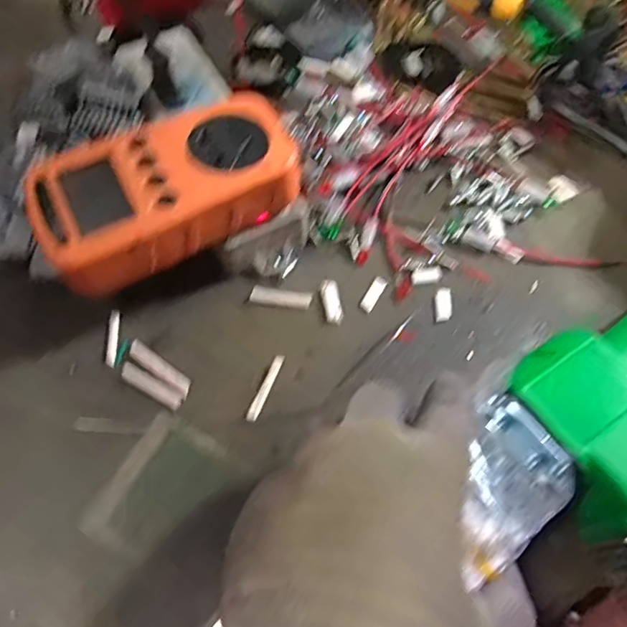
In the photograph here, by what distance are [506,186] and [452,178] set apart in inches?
1.36

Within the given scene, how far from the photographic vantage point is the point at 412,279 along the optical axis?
30.5cm

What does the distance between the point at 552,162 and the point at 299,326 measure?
214 mm

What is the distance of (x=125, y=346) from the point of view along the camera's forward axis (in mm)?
279

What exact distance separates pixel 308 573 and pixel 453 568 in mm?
43

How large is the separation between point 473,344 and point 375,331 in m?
0.053

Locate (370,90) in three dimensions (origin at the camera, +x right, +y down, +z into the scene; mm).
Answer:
(42, -162, 377)

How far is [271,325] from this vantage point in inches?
11.31

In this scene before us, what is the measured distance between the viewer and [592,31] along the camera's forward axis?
39.0 cm

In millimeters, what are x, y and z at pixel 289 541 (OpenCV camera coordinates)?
(-8, 72, 163)

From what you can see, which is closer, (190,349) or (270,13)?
(190,349)

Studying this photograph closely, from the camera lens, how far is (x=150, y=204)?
244mm

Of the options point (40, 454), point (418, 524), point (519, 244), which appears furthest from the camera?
point (519, 244)

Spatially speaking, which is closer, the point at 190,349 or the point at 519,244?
the point at 190,349

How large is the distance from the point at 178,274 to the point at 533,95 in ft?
0.933

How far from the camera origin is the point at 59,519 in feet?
0.784

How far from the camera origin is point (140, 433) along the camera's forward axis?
0.850ft

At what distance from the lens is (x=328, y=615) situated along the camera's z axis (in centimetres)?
14.4

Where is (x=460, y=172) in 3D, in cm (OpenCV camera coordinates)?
(9.8, -9.4, 34.4)

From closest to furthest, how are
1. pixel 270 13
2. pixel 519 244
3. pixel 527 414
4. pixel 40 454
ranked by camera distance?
pixel 527 414
pixel 40 454
pixel 519 244
pixel 270 13

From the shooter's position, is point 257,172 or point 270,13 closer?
point 257,172

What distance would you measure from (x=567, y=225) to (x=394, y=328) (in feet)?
0.441

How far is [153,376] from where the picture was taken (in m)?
0.272
